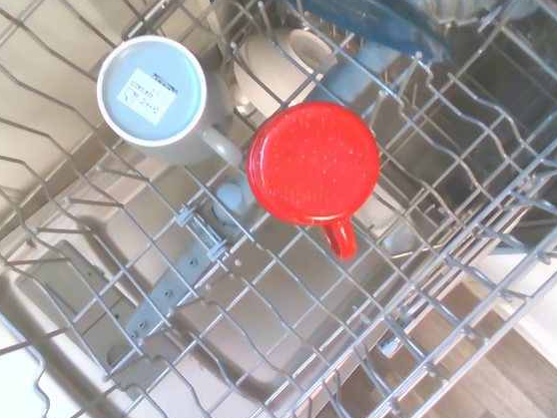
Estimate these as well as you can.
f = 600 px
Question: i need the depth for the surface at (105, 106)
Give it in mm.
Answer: 414

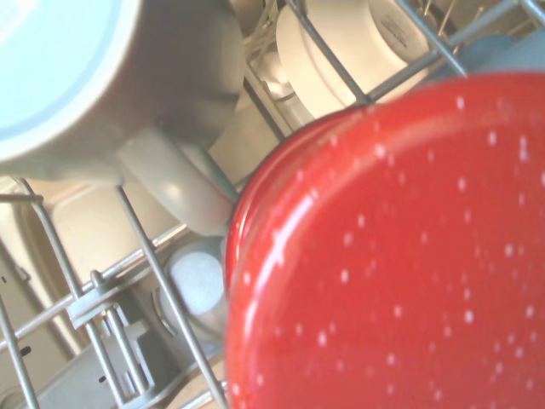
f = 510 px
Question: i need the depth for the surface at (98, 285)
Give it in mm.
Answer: 187

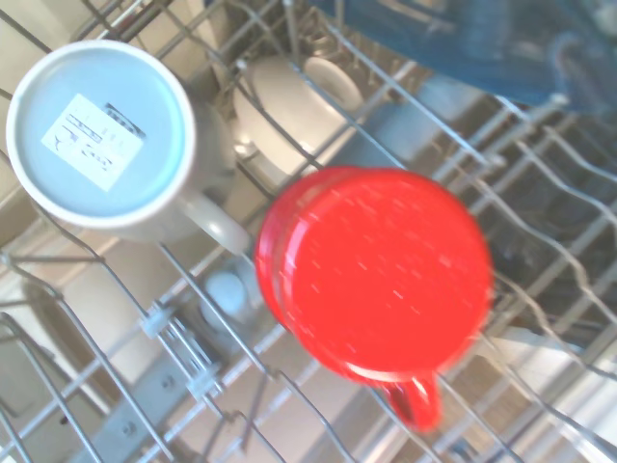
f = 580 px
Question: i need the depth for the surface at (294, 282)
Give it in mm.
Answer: 207

